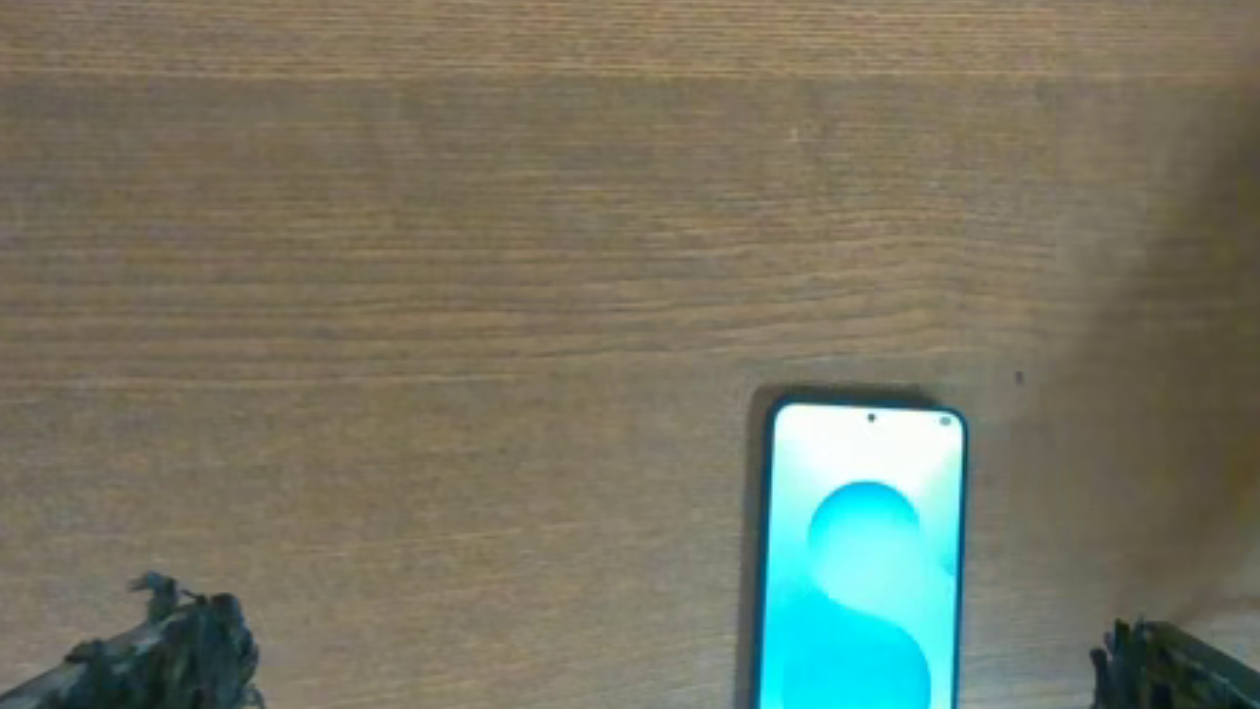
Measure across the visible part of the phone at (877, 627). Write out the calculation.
Actual size ≈ 7.5 cm
Endpoints: (760, 622), (958, 631)
Size in the image = sqrt((958 - 760)^2 + (631 - 622)^2) = 198 px
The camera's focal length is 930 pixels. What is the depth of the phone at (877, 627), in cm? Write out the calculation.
Depth = focal length * actual size / size in the image = 930 * 7.5 / 198 = 35.2 cm
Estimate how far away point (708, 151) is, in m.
0.34
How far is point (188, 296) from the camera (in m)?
0.30
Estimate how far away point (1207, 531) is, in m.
0.37
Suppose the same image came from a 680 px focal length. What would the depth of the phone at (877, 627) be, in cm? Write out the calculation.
Depth = focal length * actual size / size in the image = 680 * 7.5 / 198 = 25.8 cm
